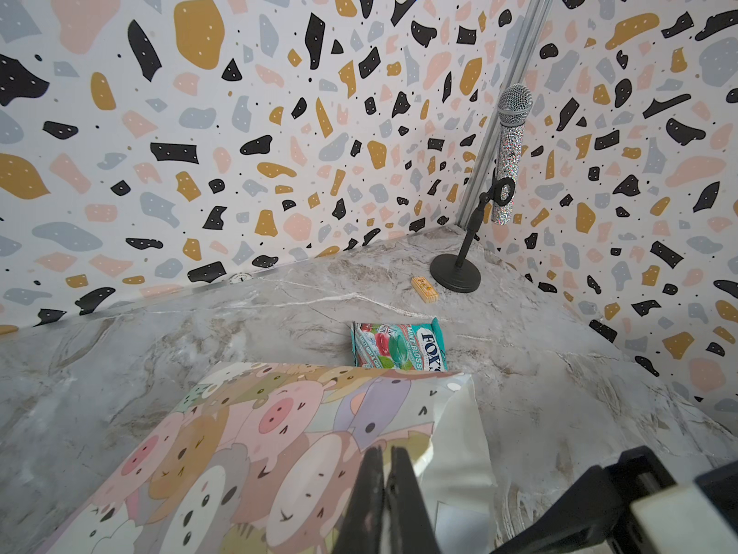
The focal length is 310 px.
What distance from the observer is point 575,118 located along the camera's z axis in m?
0.634

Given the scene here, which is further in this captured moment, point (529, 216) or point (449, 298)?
point (529, 216)

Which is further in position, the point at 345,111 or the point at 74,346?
the point at 345,111

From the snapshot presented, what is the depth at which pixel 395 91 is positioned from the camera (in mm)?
576

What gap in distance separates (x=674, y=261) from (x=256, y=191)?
77.3 cm

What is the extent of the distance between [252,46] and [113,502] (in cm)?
47.3

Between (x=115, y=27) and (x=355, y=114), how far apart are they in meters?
0.316

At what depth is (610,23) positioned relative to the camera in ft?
1.846

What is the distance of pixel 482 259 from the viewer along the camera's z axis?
748mm

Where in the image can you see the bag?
(240, 431)

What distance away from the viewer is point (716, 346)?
518mm

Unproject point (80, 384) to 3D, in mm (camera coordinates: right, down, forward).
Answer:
(-346, 121, 394)

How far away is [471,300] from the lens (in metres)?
0.624

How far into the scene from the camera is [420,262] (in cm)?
69.8

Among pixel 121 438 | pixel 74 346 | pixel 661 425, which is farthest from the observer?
pixel 661 425

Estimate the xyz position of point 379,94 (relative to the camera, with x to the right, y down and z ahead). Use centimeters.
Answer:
(2.1, -29.9, 56.1)

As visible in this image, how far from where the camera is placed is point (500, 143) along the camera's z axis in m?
0.514

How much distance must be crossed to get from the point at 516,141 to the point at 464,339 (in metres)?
0.322
